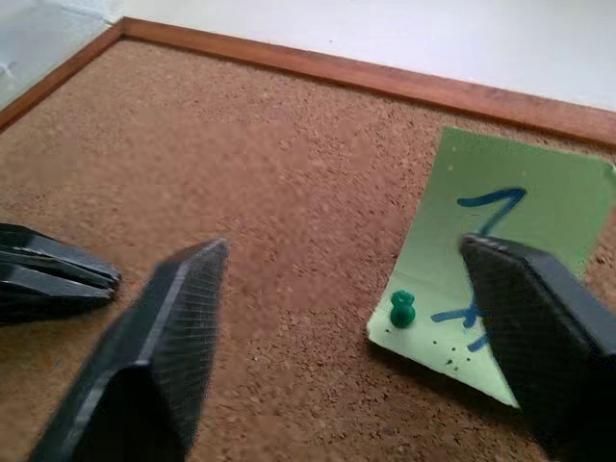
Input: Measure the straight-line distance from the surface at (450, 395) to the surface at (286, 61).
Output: 184 millimeters.
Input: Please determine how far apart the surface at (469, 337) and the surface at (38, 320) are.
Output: 156 millimeters.
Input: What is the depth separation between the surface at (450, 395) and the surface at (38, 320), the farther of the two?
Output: 39 millimeters.
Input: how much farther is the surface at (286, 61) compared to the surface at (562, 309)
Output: 148 millimeters.
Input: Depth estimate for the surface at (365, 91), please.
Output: 187 millimeters.
